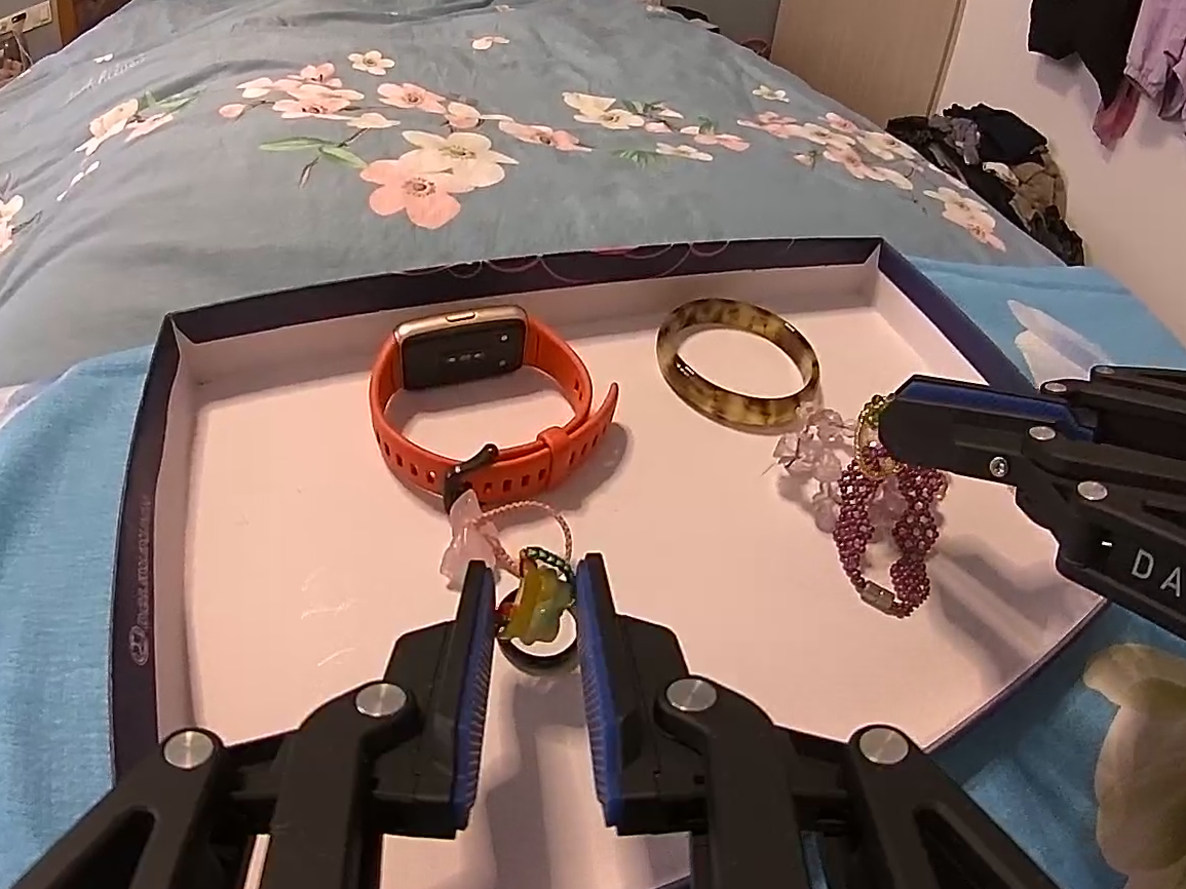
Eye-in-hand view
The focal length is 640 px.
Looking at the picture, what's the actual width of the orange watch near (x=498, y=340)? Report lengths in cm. Somewhere near 6.7 cm.
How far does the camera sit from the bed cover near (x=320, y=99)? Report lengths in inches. It's roughly 20.5 in from the lens.
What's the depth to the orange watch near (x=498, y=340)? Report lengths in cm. It's about 19.7 cm away.
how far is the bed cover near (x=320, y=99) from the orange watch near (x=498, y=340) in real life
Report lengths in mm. Around 464 mm, point to point.
